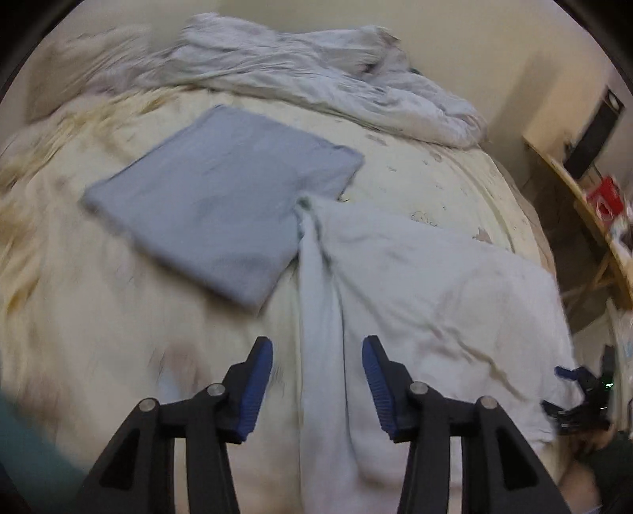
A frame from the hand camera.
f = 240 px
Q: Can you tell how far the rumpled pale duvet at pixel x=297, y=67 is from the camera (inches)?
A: 22.5 in
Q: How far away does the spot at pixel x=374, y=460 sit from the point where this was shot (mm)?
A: 161 mm
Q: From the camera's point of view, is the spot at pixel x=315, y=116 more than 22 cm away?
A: yes
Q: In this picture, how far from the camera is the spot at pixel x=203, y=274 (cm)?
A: 22.2 cm
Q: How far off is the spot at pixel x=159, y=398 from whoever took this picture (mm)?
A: 151 mm
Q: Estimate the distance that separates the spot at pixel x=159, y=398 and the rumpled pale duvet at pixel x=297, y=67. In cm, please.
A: 87.3 cm
